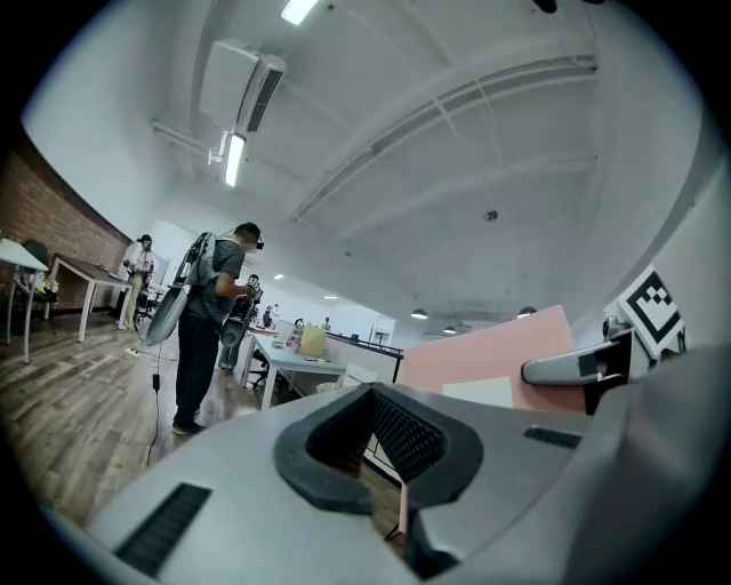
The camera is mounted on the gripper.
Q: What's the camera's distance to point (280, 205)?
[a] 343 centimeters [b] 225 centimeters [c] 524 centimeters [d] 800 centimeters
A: a
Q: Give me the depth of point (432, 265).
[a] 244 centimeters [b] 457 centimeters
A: b
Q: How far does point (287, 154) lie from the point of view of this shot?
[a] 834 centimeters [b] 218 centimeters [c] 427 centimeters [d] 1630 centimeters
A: b
